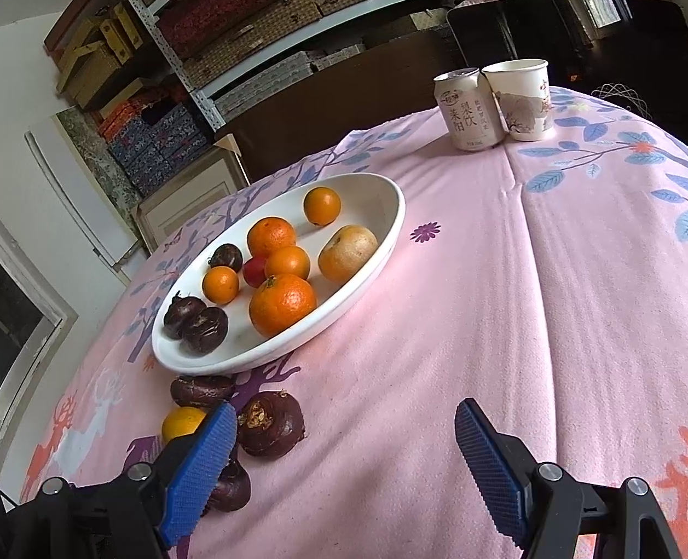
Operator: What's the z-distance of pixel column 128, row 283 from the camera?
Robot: Around 133.5 cm
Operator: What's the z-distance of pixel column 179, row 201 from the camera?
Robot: Around 127.9 cm
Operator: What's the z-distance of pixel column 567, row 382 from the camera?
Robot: Around 12.1 cm
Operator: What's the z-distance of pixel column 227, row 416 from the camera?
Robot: Around 10.2 cm
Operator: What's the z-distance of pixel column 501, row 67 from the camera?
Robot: Around 29.7 cm
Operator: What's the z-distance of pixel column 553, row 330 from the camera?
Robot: Around 14.5 cm
